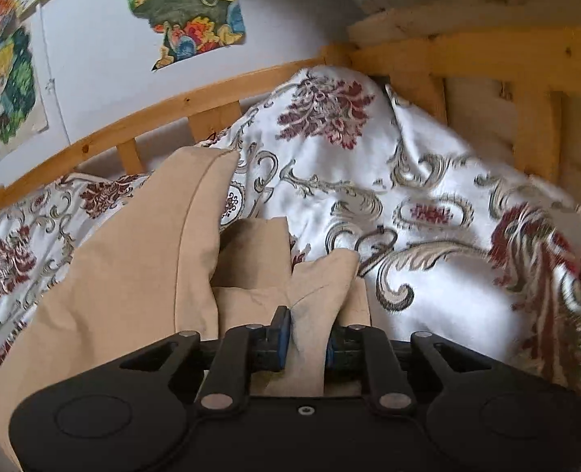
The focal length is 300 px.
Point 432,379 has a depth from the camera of 63mm.
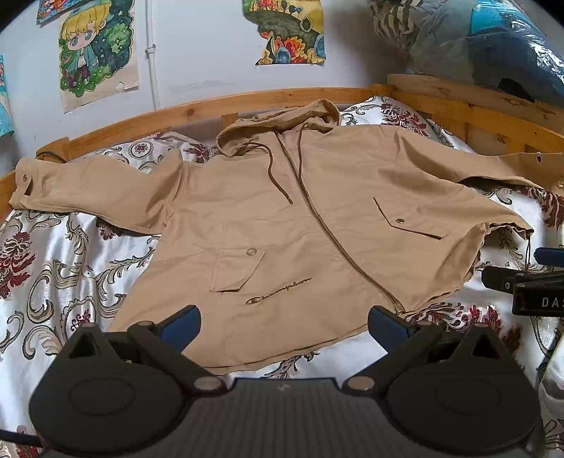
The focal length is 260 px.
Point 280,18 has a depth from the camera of 579mm.
